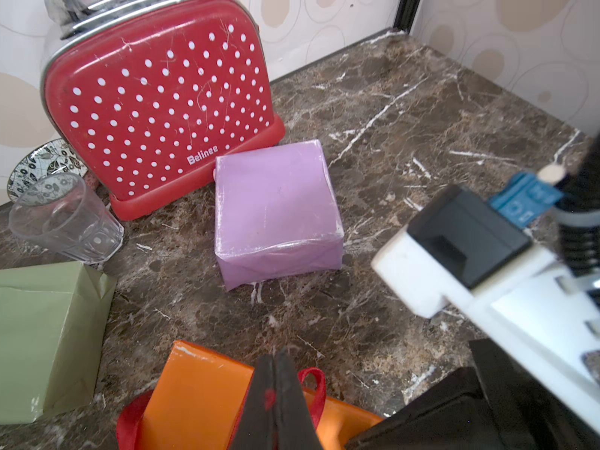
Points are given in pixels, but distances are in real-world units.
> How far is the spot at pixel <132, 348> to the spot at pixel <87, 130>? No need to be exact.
roughly 23 cm
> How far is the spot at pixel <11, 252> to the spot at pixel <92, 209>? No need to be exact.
roughly 19 cm
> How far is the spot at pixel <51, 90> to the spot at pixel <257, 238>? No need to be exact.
roughly 23 cm
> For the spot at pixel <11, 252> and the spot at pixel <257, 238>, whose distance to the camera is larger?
That's the spot at pixel <11, 252>.
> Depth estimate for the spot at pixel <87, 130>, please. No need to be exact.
Maybe 24 cm.
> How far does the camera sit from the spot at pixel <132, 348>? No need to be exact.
27 cm, roughly.
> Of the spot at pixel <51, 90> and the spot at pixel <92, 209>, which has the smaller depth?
The closer one is the spot at pixel <51, 90>.
